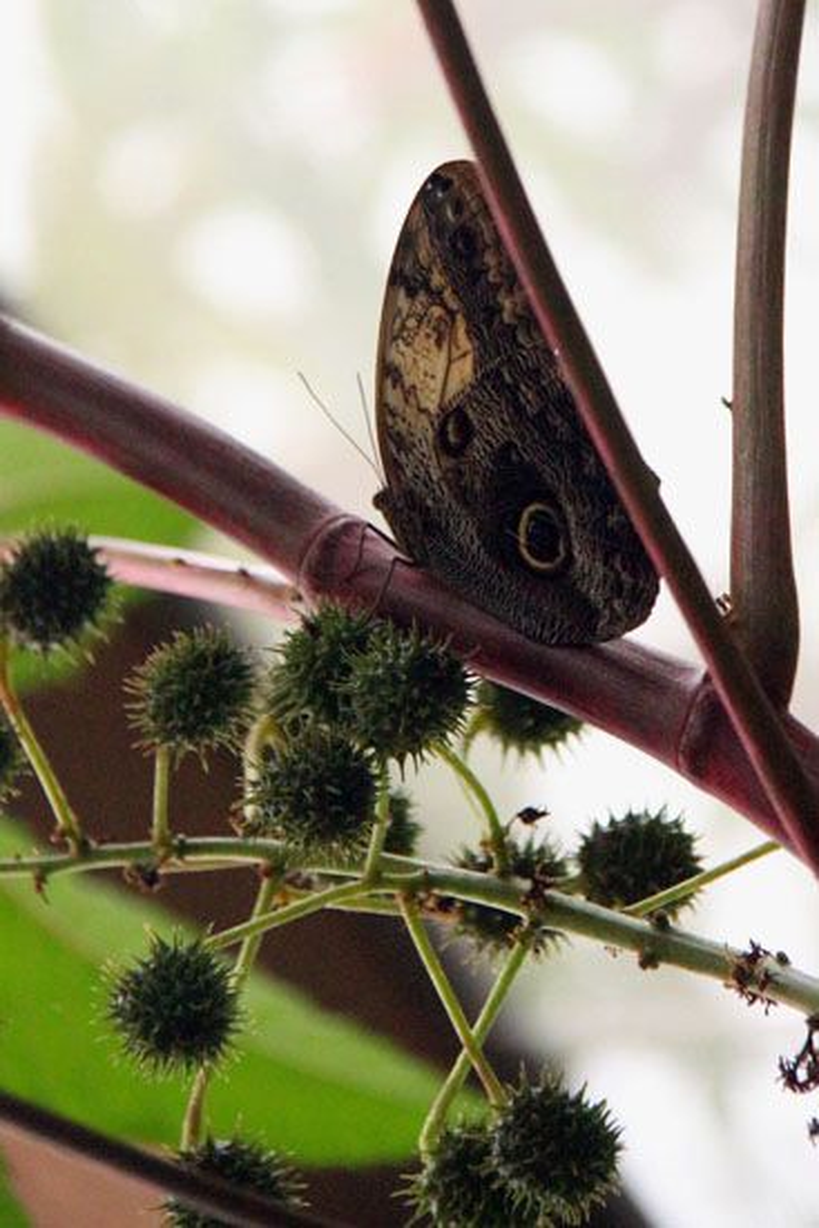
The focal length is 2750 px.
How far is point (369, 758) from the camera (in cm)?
48.9
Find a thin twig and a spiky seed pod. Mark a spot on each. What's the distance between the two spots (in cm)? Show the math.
Thin twig: at (451, 1001), depth ≈ 51.5 cm
Spiky seed pod: at (175, 1005), depth ≈ 48.8 cm
Difference across the image ≈ 5.0 cm
Depth difference = 51.5 − 48.8 = 2.7 cm
Total distance = √(difference across the image² + depth difference²) = √(5.0² + 2.7²) = 5.7 cm
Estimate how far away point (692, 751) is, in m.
0.472
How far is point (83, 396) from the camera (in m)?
0.518
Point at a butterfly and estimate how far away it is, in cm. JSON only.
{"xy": [492, 438], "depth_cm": 49.4}
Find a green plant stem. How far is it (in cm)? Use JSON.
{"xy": [239, 979], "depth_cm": 50.3}
